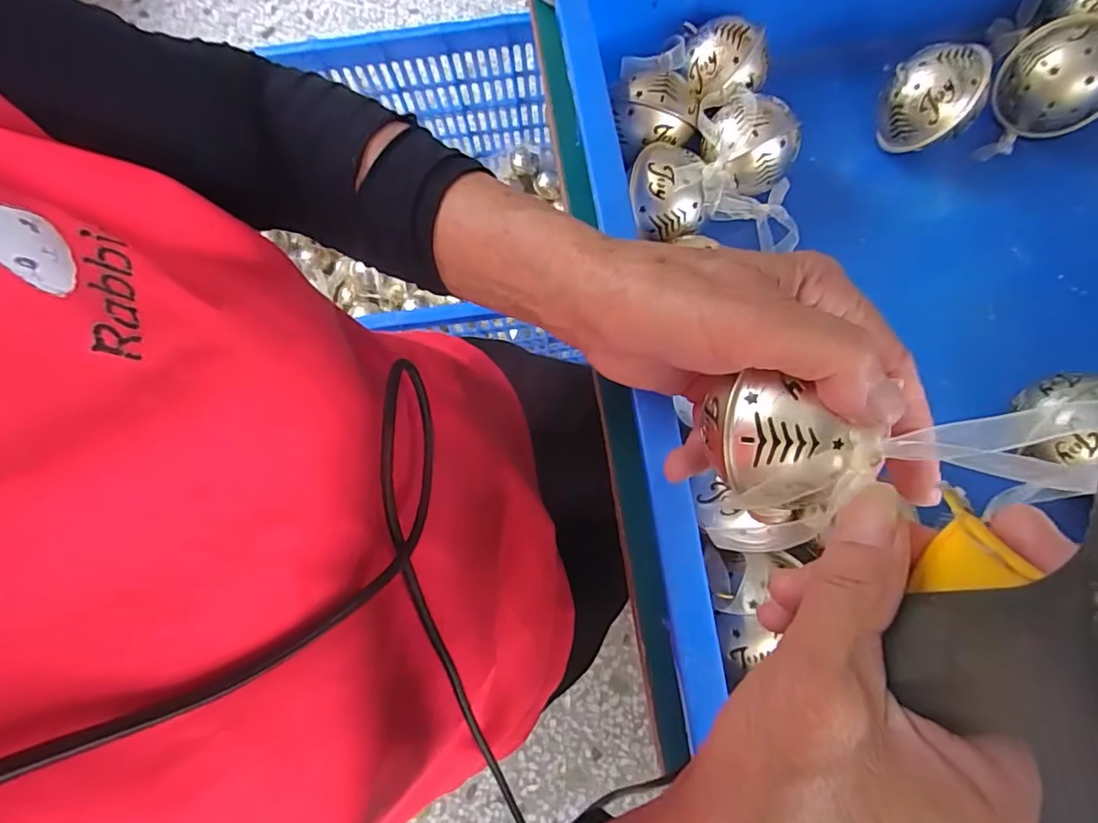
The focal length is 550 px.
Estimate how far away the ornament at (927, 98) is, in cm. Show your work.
Edge pixels: (876, 121), (993, 63)
Real size ≈ 7.5 cm
Apparent size = √((993 - 876)² + (121 - 63)²) = 131 px
Depth = focal length · real size / apparent size = 550 · 7.5 / 131 = 31.5 cm
